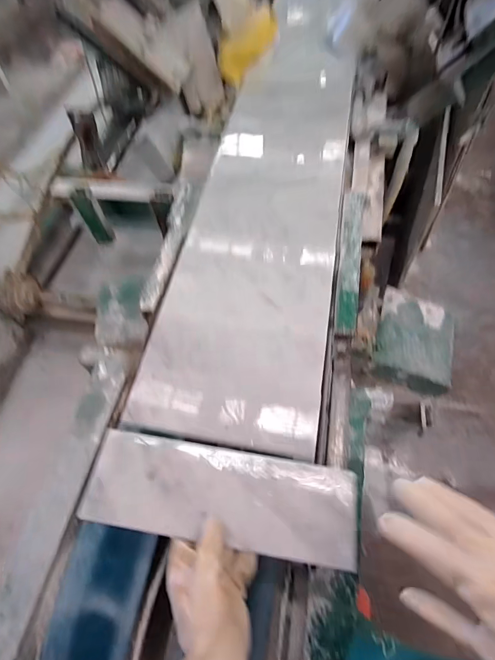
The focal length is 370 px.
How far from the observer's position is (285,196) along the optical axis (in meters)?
0.80

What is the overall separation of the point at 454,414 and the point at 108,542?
3.862 ft

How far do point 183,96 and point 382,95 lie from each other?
1.874ft

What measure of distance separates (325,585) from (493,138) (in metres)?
2.33

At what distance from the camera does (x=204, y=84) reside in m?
1.07

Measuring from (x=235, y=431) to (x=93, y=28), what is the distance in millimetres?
1046

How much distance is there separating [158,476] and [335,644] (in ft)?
0.97

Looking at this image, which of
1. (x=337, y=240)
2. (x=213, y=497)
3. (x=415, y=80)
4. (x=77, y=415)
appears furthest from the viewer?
(x=415, y=80)

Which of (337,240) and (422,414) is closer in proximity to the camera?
(337,240)

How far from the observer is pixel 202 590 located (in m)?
0.34

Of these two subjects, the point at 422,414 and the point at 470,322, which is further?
the point at 470,322

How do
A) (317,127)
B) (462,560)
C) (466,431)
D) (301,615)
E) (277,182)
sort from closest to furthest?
(462,560) < (301,615) < (277,182) < (317,127) < (466,431)

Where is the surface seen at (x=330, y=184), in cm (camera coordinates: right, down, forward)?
(17.8, -31.3, 80.7)

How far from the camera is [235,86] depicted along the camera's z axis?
3.509 feet

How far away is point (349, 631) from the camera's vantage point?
17.25 inches

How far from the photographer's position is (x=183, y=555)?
0.37m

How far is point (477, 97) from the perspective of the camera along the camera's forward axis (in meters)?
1.06

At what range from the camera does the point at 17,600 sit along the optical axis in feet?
1.53

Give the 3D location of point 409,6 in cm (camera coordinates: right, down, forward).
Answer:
(39.4, -79.1, 93.8)

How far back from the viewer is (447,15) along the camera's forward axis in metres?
0.94

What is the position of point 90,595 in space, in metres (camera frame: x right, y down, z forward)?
(-0.204, 0.345, 0.459)

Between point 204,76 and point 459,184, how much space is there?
4.304ft

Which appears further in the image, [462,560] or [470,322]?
[470,322]
